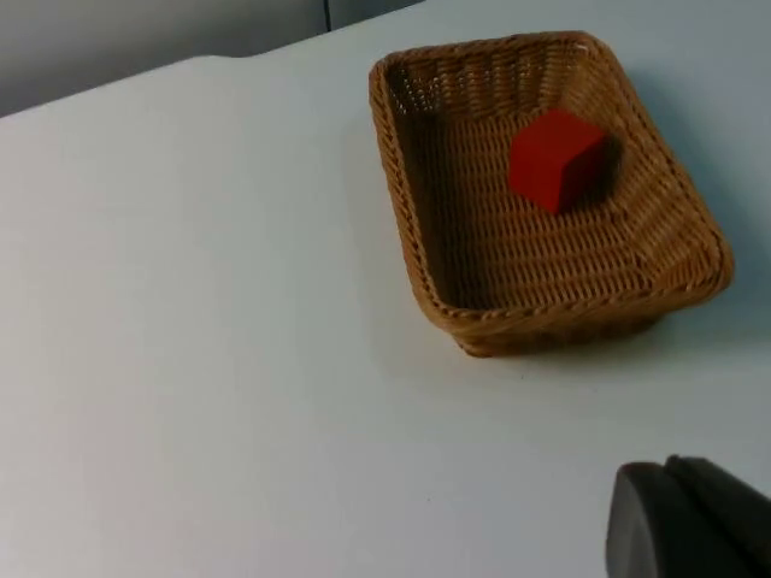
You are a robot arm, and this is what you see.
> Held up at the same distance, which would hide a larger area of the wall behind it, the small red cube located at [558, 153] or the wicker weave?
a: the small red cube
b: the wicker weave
b
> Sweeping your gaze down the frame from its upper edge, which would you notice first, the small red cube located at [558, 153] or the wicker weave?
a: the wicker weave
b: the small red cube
b
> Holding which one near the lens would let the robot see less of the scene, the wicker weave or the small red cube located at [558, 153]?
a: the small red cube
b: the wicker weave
b
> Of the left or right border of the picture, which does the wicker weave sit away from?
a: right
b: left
b
